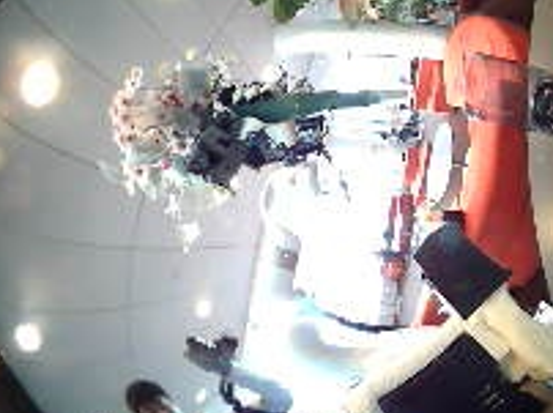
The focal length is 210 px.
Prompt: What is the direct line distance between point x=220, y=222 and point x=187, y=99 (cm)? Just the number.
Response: 238.9

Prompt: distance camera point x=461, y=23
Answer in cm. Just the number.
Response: 87.9

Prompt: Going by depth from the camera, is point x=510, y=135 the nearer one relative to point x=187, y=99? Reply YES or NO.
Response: NO.

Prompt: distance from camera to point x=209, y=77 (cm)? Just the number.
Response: 28.4

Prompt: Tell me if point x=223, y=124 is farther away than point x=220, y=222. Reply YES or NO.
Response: NO.

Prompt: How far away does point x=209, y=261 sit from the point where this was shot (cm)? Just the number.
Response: 251.2

